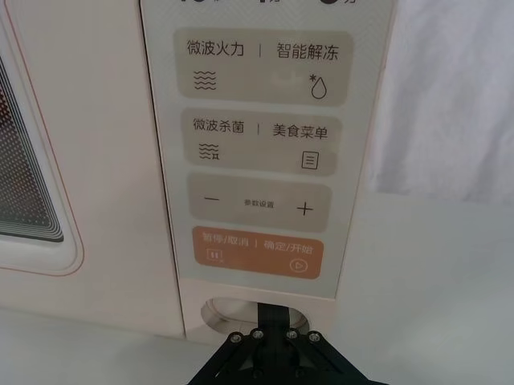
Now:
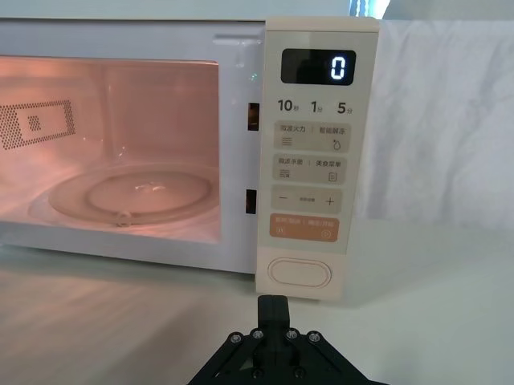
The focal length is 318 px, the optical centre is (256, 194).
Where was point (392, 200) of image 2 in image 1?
[413, 164]
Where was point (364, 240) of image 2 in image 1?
[372, 229]
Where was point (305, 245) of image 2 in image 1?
[262, 280]
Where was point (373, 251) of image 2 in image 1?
[385, 248]
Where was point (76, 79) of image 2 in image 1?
out of view
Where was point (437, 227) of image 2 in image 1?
[476, 207]
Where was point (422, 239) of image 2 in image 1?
[455, 227]
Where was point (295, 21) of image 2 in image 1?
out of view
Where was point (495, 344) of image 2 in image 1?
out of view
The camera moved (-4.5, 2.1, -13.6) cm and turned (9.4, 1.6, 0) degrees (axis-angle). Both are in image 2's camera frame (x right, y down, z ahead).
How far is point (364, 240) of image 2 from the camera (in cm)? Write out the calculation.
In image 1: (372, 229)
Lens distortion: small
Without the rotation = (372, 229) rotated by (-9.4, -1.6, 0) degrees = (366, 283)
Shift in y = 283 - 240 = 43 px
Pixels from centre = 283 - 194 = 89 px
Depth = (focal length * move down - pixels from centre * move ahead) / shift = (318 * 2.1 - 89 * (-13.6)) / 43 = (667.8 - (-1210.4)) / 43 = 1878.2 / 43 = 43.7 cm
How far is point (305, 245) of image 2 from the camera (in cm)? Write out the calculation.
In image 1: (262, 280)
Lens distortion: small
Without the rotation = (262, 280) rotated by (-9.4, -1.6, 0) degrees = (253, 339)
Shift in y = 339 - 245 = 94 px
Pixels from centre = 339 - 194 = 145 px
Depth = (focal length * move down - pixels from centre * move ahead) / shift = (318 * 2.1 - 145 * (-13.6)) / 94 = (667.8 - (-1972)) / 94 = 2639.8 / 94 = 28.1 cm
